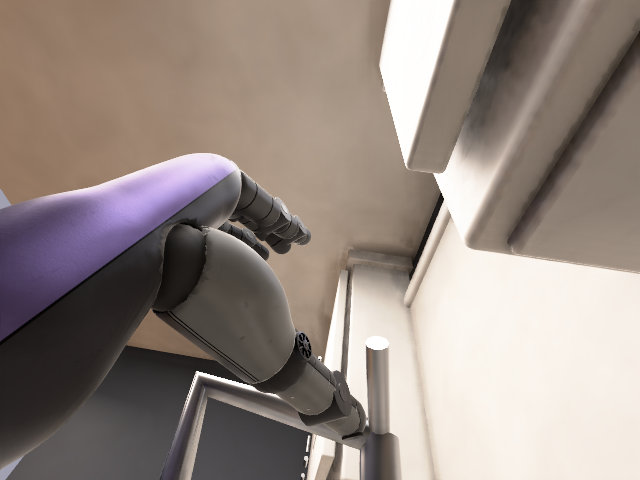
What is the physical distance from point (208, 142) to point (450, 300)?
1.49 m

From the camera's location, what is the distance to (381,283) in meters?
1.73

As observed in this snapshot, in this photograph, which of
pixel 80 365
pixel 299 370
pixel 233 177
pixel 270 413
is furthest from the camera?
pixel 270 413

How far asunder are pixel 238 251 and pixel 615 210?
33.3 centimetres

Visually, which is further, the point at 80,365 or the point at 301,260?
the point at 301,260

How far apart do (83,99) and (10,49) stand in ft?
1.20

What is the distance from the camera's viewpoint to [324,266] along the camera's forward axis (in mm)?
2119

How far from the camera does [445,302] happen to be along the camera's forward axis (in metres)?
1.15

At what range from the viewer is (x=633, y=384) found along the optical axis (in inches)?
17.05

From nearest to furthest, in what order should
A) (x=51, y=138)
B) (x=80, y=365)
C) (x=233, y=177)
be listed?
(x=80, y=365) → (x=233, y=177) → (x=51, y=138)

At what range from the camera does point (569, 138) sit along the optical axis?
0.811ft

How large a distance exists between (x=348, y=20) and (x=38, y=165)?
6.996 feet

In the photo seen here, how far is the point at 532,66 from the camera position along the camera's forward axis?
0.25 meters

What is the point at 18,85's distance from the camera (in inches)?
62.19

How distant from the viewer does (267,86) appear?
1423mm

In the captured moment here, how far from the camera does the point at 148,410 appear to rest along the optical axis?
2.77 meters

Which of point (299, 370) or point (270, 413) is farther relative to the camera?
point (270, 413)

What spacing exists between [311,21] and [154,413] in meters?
3.39

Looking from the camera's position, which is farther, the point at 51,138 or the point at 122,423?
the point at 122,423

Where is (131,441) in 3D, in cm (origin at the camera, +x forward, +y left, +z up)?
(256.7, 168.6, -180.2)

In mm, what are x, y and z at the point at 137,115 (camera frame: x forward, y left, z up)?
(1598, 1016, 693)

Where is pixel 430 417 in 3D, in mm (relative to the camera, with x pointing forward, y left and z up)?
(1125, -433, -696)

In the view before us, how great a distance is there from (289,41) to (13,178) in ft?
7.05
